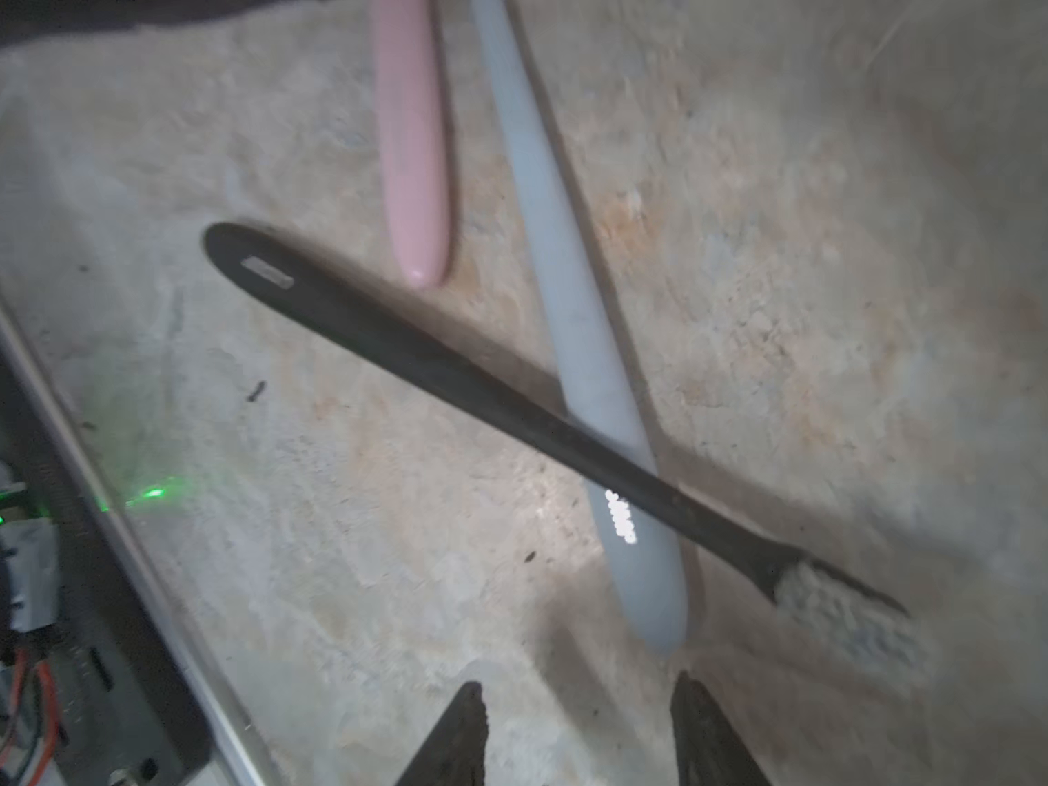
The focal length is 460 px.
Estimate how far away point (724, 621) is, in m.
0.097
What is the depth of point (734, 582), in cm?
9.6
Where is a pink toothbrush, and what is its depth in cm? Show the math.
Location: (410, 125)
Endpoints: (380, 146), (443, 140)
Apparent span = √((443 - 380)² + (146 - 140)²) = 63 px
True span ≈ 1.5 cm
Depth = focal length · true span / apparent span = 460 · 1.5 / 63 = 11.0 cm
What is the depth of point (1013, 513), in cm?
7.9
